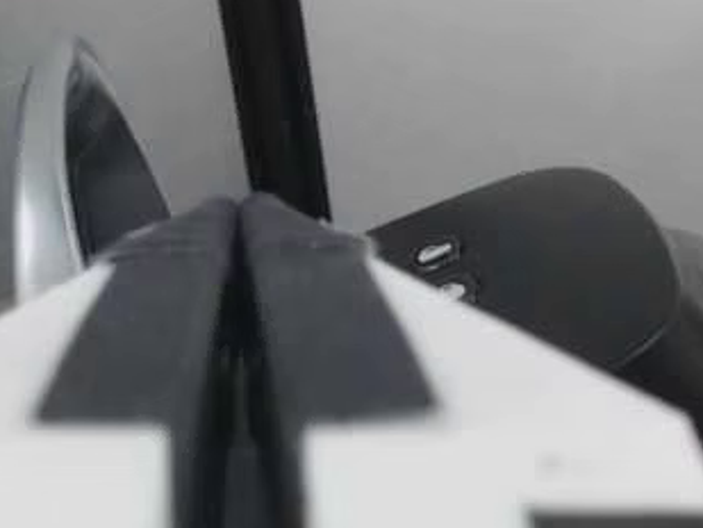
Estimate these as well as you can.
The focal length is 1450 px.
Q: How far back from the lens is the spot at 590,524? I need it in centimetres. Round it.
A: Along the camera's viewing axis, the spot at 590,524 is 6 cm out.
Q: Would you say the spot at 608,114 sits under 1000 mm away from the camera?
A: Yes.
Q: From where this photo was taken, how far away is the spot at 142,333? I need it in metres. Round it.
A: The z-distance from the camera to the spot at 142,333 is 0.08 m.
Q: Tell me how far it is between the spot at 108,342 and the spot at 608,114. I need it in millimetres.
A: Measured point to point, the spot at 108,342 and the spot at 608,114 are 533 mm apart.
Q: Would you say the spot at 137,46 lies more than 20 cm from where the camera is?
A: Yes.
